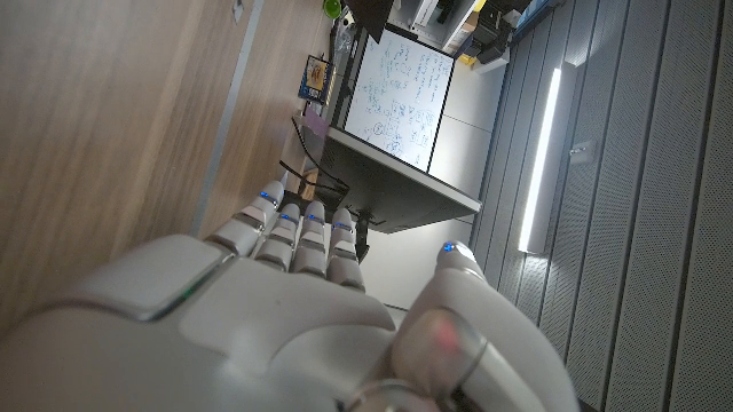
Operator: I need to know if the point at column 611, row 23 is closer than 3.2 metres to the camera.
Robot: yes
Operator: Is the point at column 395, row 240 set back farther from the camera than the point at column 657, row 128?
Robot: yes
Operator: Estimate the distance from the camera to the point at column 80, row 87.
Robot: roughly 0.10 metres
